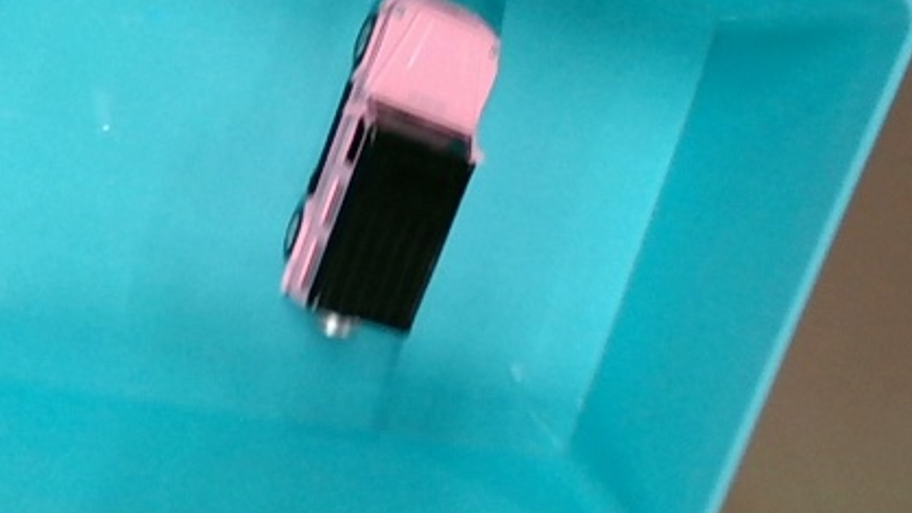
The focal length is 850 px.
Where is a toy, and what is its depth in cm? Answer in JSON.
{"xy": [391, 175], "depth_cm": 30.3}
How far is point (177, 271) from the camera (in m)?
0.34
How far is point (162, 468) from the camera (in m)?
0.32
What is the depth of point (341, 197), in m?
0.30
